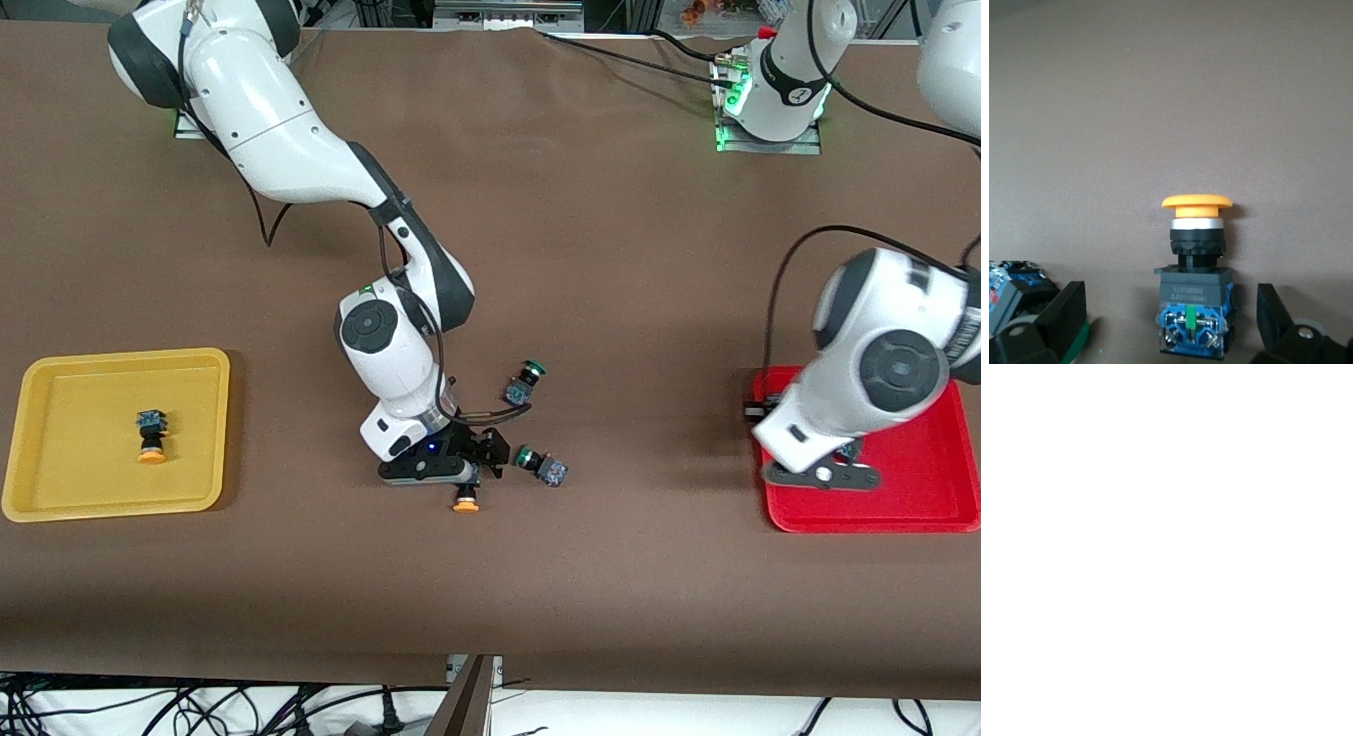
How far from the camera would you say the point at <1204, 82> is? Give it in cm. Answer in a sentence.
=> Its depth is about 20.0 centimetres.
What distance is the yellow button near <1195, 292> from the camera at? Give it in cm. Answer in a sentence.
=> It's 14.3 centimetres away.
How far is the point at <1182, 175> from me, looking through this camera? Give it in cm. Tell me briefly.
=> Close to 19.2 centimetres.
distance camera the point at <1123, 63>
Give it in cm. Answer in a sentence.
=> It's roughly 23.1 centimetres from the lens.
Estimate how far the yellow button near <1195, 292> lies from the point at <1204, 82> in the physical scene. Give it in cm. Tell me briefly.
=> Straight line: 13.6 centimetres.
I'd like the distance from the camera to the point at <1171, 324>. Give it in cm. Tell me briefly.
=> Approximately 14.5 centimetres.
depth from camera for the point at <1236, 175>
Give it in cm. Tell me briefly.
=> Close to 17.8 centimetres.
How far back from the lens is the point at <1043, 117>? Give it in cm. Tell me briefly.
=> Depth: 25.0 centimetres.
